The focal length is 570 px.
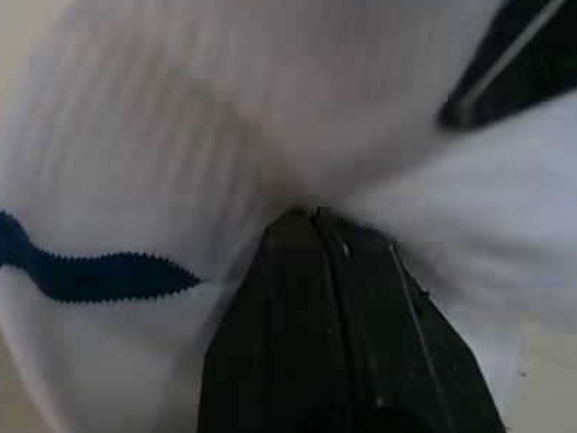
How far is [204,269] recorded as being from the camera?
3.30 inches

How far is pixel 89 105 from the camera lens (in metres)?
0.082

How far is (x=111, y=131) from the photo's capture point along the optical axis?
0.083 m

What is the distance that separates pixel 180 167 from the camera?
0.280 ft

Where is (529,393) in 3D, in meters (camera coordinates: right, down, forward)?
(0.038, 0.028, 0.093)

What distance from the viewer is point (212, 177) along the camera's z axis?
0.086 m

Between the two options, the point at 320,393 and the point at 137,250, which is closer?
the point at 320,393

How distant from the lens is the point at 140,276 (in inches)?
3.18

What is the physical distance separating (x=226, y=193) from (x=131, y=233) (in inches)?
0.59

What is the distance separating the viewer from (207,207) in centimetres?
8.6

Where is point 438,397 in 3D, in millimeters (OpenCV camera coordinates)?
(15, 18, 60)

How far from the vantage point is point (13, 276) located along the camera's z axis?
0.250 feet

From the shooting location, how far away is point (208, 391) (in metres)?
0.063

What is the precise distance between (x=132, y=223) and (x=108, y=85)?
2.1cm

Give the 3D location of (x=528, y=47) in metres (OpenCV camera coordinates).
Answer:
(0.026, -0.018, 0.061)

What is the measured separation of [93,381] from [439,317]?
0.144ft

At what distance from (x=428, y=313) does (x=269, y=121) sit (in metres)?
0.036
